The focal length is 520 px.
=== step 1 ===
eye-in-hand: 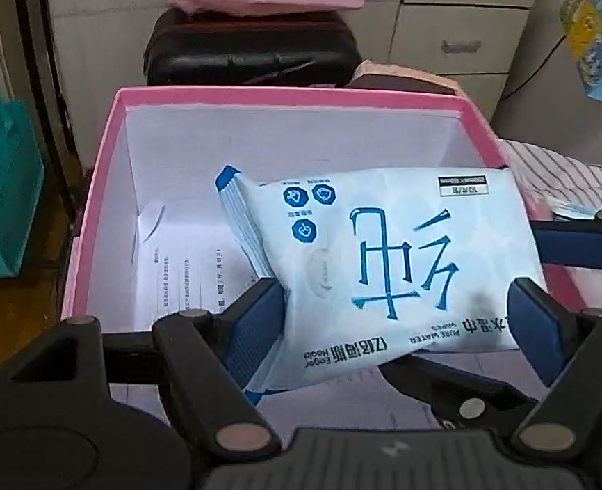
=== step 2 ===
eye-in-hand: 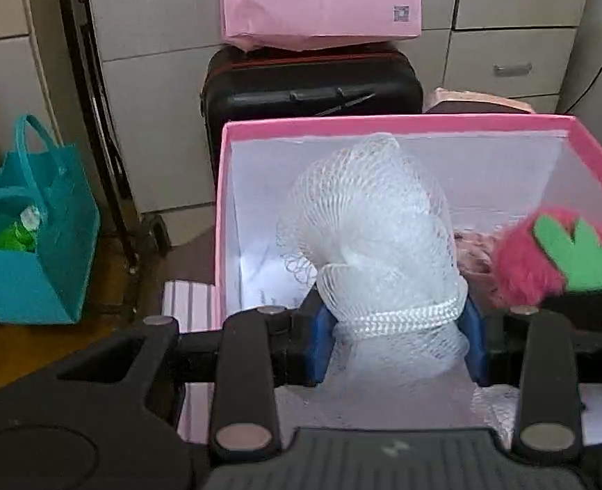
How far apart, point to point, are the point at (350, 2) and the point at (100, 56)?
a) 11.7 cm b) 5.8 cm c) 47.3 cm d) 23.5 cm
c) 47.3 cm
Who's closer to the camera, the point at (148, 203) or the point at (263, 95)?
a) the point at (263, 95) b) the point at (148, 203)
a) the point at (263, 95)
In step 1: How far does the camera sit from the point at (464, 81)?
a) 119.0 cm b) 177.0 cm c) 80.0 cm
a) 119.0 cm
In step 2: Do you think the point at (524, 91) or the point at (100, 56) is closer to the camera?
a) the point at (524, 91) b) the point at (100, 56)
b) the point at (100, 56)
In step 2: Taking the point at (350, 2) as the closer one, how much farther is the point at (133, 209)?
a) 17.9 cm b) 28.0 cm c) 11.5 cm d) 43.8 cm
d) 43.8 cm
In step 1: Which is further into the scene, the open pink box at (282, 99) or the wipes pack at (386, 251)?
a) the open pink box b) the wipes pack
a) the open pink box
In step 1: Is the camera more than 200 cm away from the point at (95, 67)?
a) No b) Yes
a) No
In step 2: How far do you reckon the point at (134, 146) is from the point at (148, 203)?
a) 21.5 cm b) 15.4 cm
b) 15.4 cm
